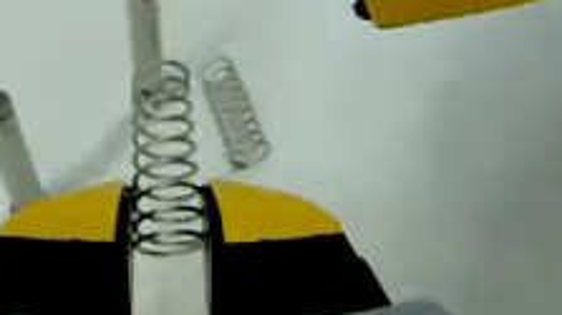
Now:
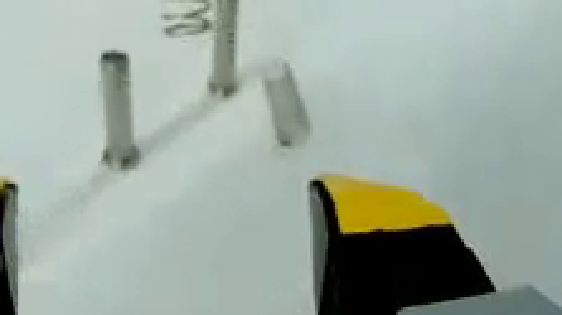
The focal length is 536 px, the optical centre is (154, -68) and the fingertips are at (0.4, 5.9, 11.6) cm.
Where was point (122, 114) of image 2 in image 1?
[19, 163]
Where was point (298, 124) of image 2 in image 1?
[252, 140]
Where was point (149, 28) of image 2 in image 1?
[62, 33]
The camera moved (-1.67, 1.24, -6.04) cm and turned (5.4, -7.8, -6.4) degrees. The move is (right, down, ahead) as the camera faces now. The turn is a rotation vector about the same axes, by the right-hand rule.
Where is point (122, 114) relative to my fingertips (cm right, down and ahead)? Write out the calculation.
In image 1: (19, 163)
Lens distortion: too large to triangulate
Depth by eye ≈ 21.3 cm
Right of the camera ≈ -1.3 cm
Down from the camera ≈ 7.6 cm
Offset = (right, down, depth) − fingertips = (-1.3, 7.6, 21.3) − (0.4, 5.9, 11.6) = (-1.7, 1.7, 9.7) cm
If I closed now, would that point be between the fingertips? no
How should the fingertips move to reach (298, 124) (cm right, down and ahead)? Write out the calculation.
In image 1: (252, 140)
Lens distortion: significant, but it mostly cancels in the depth
Without the rotation = (252, 140) rotated by (-5.4, 7.8, 6.4) degrees = (307, 223)
Shift in y = 223 − 124 = 99 px
Pixels from centre = 223 − (-68) = 291 px
Depth = (focal length × move down − pixels from centre × move ahead) / shift = (536 × 1.24 − 291 × (-6.04)) / 99 = (664.64 − (-1757.64)) / 99 = 2422.28 / 99 = 24.5 cm
Right of the camera ≈ 7.1 cm
Down from the camera ≈ 9.4 cm
Offset = (right, down, depth) − fingertips = (7.1, 9.4, 24.5) − (0.4, 5.9, 11.6) = (6.7, 3.5, 12.9) cm
If I closed now, would that point be between the fingertips? no
